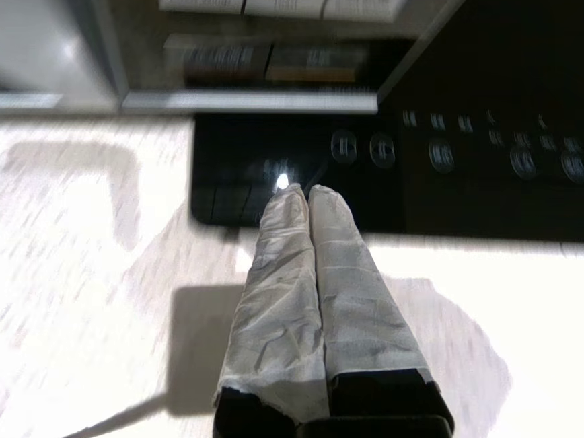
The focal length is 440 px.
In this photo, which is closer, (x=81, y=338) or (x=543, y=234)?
(x=81, y=338)

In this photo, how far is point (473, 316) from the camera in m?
0.207

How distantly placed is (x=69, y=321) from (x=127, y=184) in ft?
0.200

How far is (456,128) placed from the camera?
0.762ft

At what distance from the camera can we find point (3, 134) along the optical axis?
177 millimetres

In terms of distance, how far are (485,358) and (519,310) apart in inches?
1.18

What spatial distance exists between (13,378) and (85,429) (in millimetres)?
33

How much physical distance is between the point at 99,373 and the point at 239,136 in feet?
0.376

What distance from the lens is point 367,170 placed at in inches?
8.45

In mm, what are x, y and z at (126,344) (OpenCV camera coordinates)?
(-66, 50, 169)

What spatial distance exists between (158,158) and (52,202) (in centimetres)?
4.8

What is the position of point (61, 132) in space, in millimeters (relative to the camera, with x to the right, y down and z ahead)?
(-100, -37, 184)

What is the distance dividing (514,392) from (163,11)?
0.686 feet

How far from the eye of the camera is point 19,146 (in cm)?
17.8

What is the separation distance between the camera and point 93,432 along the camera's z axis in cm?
15.8

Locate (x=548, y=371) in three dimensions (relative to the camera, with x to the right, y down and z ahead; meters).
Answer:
(0.119, 0.071, 0.209)

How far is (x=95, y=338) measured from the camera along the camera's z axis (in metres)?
0.166

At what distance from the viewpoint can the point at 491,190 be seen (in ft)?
0.753

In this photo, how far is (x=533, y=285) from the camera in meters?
0.219
